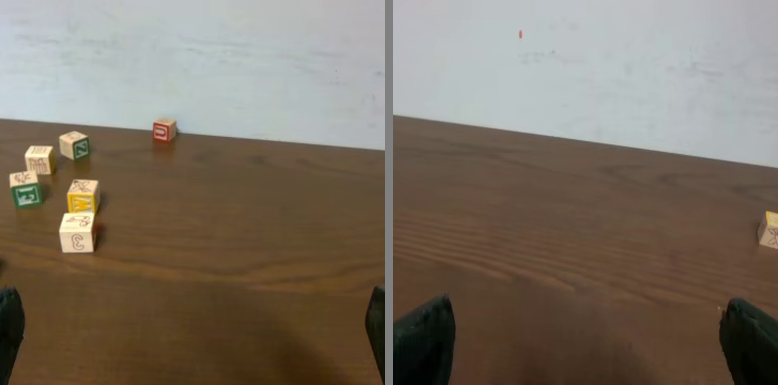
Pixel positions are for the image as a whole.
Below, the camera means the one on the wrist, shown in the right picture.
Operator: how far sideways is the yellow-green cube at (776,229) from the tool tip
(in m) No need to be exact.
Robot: 0.21 m right.
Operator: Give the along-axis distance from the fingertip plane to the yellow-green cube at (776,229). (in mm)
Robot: 267 mm.
